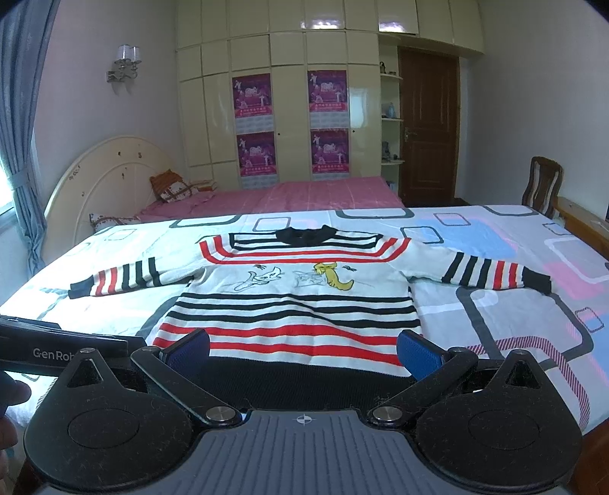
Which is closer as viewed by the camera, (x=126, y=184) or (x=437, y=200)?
(x=126, y=184)

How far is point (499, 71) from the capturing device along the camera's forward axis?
194.3cm

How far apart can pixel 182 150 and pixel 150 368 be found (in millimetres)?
3069

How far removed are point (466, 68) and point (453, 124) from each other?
824 mm

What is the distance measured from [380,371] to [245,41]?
119.75 inches

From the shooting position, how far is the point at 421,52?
2.514 meters

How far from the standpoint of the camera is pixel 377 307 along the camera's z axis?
466 mm

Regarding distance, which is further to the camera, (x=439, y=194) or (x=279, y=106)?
(x=439, y=194)

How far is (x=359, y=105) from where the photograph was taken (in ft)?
8.277

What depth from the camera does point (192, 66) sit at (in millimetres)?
2237

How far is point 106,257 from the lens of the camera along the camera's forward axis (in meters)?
0.704

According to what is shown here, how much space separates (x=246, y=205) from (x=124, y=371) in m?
2.002

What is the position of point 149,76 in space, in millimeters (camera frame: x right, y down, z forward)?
(-1358, -1627, 1811)

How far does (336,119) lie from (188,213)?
1710mm

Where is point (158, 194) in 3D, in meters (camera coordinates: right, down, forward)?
(-1.207, -0.564, 2.083)

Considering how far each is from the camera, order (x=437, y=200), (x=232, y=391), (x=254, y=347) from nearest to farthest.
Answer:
(x=232, y=391), (x=254, y=347), (x=437, y=200)

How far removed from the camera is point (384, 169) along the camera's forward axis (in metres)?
3.077

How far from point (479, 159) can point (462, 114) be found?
0.655 m

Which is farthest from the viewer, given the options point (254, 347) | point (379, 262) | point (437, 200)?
point (437, 200)

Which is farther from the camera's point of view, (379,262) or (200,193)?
(200,193)

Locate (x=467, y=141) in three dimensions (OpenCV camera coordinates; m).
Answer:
(2.078, -1.563, 2.973)

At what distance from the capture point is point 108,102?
4.538 feet

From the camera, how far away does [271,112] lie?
2551mm
